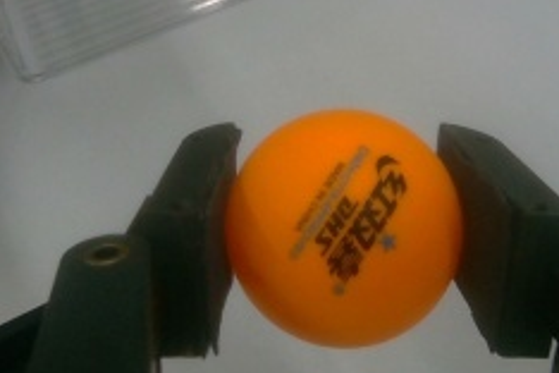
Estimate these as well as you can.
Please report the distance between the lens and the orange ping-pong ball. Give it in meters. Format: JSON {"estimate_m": 0.075}
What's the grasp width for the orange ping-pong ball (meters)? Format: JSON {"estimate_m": 0.036}
